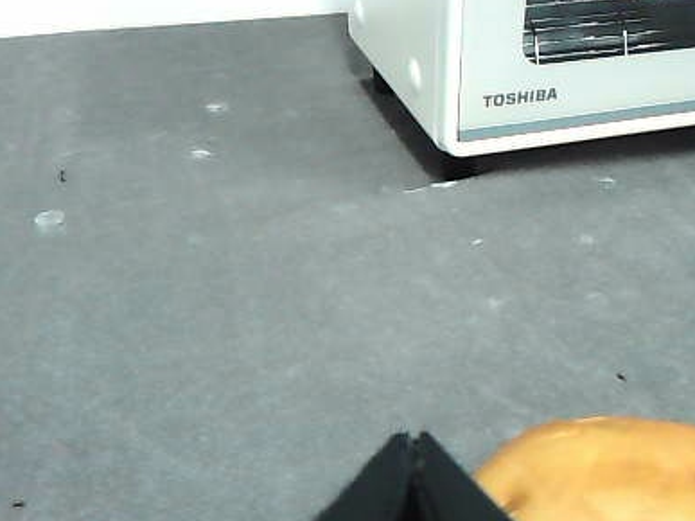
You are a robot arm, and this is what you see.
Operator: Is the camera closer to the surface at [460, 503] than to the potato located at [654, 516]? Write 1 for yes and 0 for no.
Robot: 1
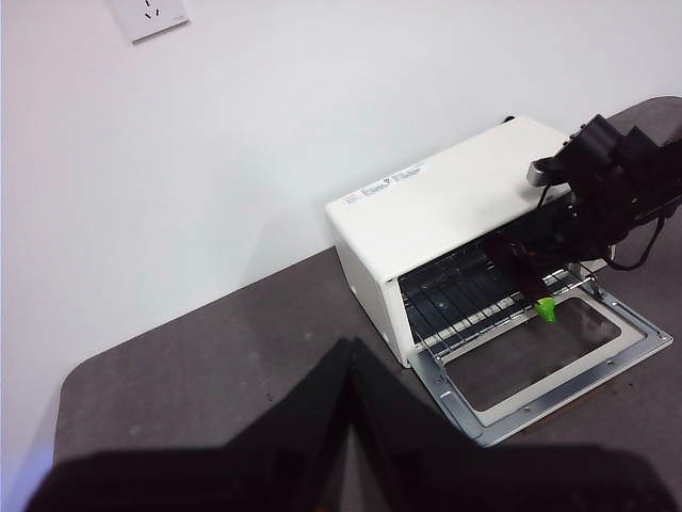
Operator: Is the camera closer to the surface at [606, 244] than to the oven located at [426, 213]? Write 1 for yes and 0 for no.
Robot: 1
